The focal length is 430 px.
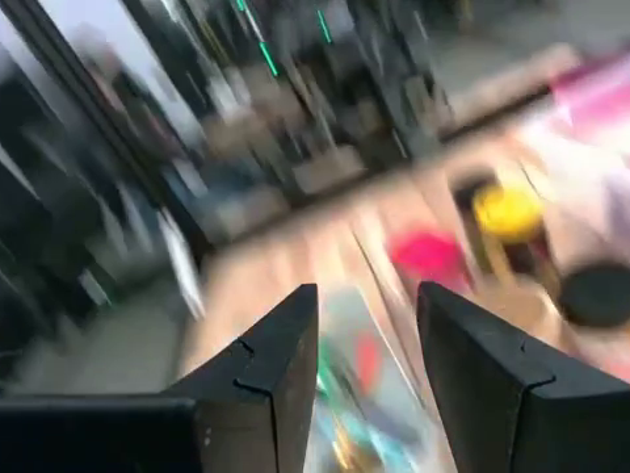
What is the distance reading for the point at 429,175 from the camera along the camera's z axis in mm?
688

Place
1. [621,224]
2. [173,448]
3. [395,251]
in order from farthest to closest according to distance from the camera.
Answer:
[395,251], [621,224], [173,448]

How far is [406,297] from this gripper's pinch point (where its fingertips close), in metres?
0.389

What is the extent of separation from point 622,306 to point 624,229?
0.428 feet

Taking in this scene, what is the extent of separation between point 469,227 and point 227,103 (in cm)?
160.0

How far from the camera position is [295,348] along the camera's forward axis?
2.91 inches

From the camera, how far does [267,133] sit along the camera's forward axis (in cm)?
181.0

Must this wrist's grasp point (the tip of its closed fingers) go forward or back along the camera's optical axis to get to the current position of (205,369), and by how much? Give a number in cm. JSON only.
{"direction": "back", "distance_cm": 4.2}

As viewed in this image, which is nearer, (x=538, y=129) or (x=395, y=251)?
(x=538, y=129)

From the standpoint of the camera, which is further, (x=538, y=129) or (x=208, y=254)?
(x=208, y=254)

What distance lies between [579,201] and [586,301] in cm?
16.7

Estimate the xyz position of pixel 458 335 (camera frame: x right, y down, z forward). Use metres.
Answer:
(0.029, 0.020, 0.084)

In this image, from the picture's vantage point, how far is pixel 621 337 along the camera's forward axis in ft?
0.768

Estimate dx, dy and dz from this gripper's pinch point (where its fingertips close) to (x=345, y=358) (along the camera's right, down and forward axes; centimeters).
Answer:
(1.6, 10.5, 32.9)

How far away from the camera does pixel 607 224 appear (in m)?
0.343

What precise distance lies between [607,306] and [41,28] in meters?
0.757

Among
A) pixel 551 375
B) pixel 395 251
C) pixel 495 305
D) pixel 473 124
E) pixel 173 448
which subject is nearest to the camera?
pixel 173 448

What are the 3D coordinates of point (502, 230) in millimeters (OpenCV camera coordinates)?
(147, -5, 332)

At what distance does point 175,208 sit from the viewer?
70.5 centimetres

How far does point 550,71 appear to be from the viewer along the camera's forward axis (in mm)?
762

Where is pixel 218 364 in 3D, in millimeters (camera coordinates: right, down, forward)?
(-15, 20, 68)

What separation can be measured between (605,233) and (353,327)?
237 mm

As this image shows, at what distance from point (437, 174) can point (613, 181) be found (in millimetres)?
427

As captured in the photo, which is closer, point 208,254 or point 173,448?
point 173,448

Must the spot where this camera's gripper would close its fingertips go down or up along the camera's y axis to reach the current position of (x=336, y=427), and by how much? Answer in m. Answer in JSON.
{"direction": "down", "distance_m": 0.150}

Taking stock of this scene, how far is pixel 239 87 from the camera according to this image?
1789mm

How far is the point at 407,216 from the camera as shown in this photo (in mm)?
625
